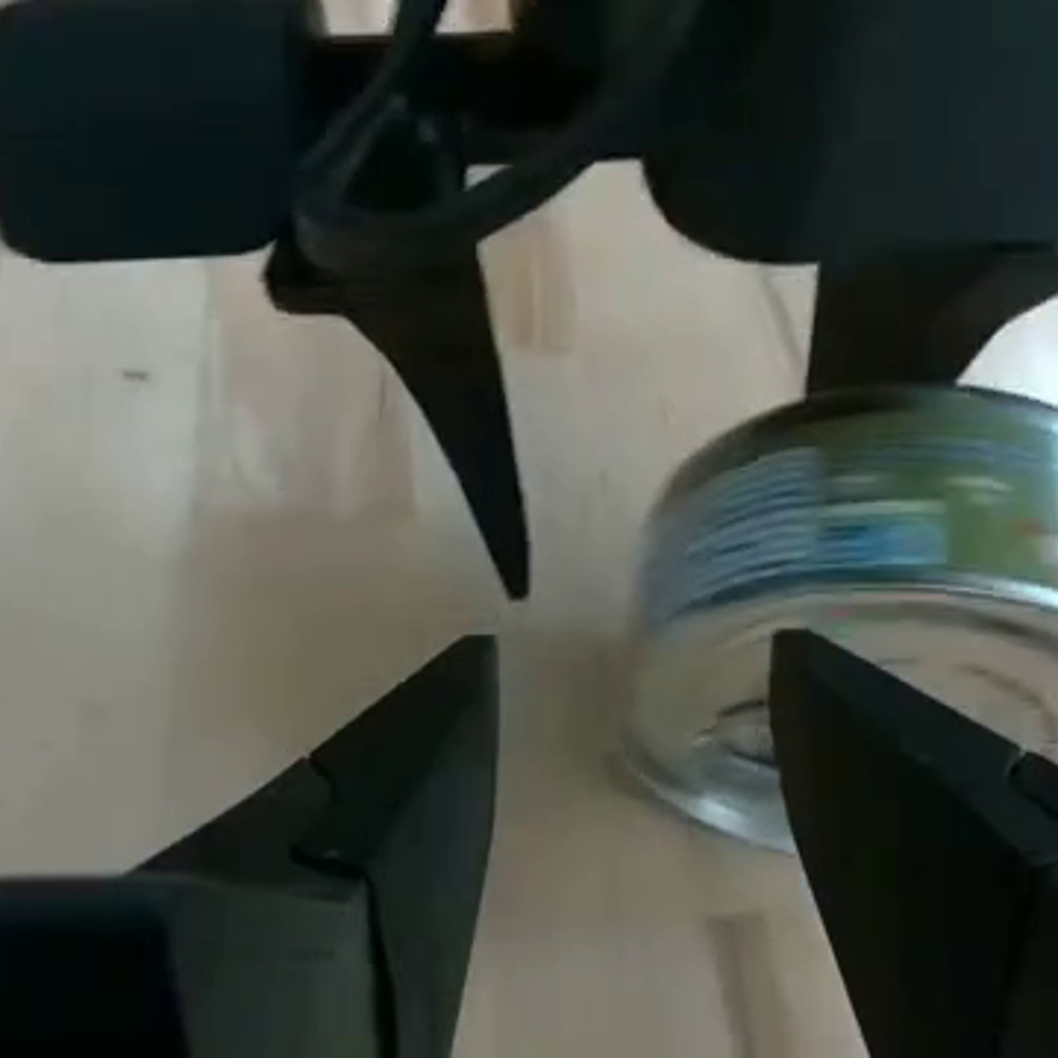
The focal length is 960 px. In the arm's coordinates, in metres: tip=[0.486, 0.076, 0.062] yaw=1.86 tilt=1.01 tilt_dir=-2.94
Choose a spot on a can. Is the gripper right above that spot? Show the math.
Can: at (938, 621)
Going straight down, the gripper lands at: (573, 869)
Offset right in the image ≈ 0.034 m
Offset up in the image ≈ 0.009 m
Image right, in the arm's axes = (cos(yaw), sin(yaw)) = (cos(1.86), sin(1.86)) = (-0.285, 0.958)
Image up, in the arm's axes = (-sin(yaw), cos(yaw)) = (-0.958, -0.285)
Move = offset right * image right + offset up * image up = 0.034 * (-0.285, 0.958) + 0.009 * (-0.958, -0.285) = (-0.018, 0.030) m
Target = tip + move = (0.486, 0.076) + (-0.018, 0.030) = (0.468, 0.106) m
Length of the move = sqrt((-0.018)^2 + 0.030^2) = 0.035 m
Lined up (within 0.02 m)? 0.035 >= 0.02, so no
